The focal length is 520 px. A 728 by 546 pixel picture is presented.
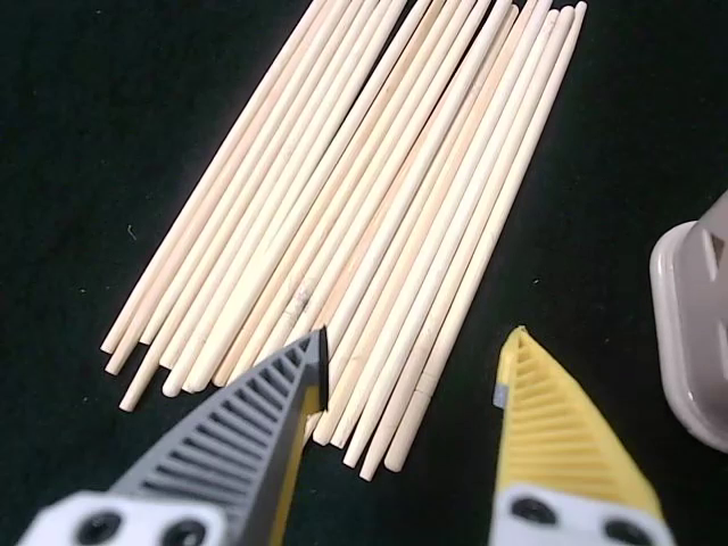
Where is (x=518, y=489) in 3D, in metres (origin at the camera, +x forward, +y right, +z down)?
(0.076, 0.025, 0.033)

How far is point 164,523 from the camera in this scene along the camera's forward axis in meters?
0.072

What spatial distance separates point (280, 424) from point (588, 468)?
53 mm

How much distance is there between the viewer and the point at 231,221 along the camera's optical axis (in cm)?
18.5

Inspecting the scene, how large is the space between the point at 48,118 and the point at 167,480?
0.187 meters

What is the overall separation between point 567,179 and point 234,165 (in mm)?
120

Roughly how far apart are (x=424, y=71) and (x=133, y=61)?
0.405 ft

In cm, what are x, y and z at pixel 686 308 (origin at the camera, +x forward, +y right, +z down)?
(15.1, 9.8, 1.2)

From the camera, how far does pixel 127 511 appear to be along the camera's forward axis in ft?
0.243

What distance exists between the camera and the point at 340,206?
183mm

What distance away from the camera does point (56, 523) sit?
0.072 meters

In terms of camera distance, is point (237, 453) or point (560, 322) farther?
point (560, 322)

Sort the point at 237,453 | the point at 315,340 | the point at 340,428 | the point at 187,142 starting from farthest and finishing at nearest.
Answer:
1. the point at 187,142
2. the point at 340,428
3. the point at 315,340
4. the point at 237,453

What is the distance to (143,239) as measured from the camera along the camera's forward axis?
18.8 cm

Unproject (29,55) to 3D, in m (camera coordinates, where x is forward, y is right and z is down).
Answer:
(0.228, -0.142, -0.094)

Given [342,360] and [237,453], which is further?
[342,360]

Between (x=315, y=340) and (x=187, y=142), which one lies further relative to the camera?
(x=187, y=142)

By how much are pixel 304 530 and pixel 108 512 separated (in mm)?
88

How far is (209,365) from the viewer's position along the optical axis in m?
0.166

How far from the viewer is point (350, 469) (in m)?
0.153

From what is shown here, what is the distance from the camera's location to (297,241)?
0.180 m

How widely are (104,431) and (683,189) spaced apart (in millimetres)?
207

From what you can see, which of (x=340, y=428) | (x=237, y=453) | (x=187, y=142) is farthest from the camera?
(x=187, y=142)
